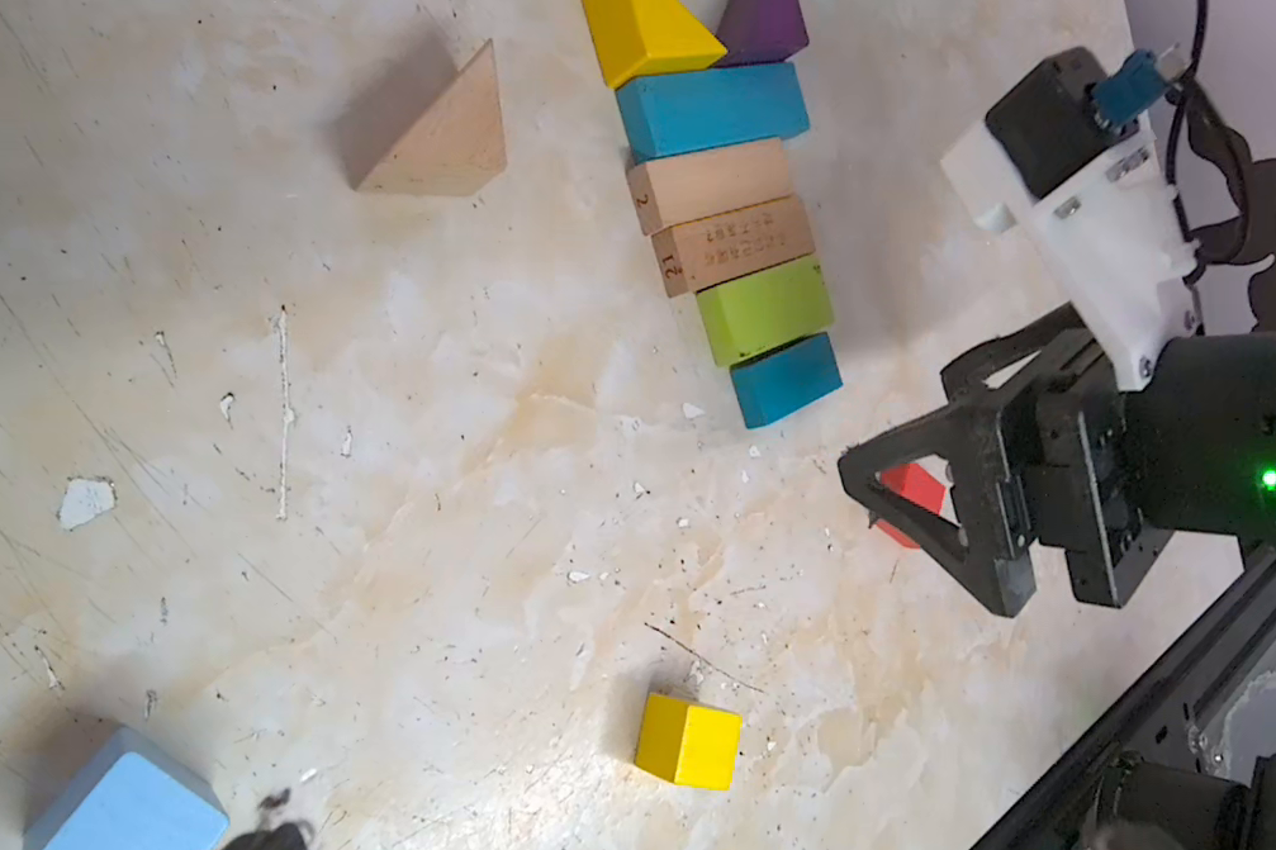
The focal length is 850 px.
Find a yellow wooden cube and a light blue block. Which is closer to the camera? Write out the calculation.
Yellow wooden cube: pixel (689, 736), depth ≈ 29.3 cm
Light blue block: pixel (123, 836), depth ≈ 19.2 cm
Comparison: 19.2 < 29.3
Closer to the camera: light blue block
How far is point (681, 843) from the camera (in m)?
0.317
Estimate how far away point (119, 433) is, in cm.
22.4
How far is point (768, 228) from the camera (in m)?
0.356
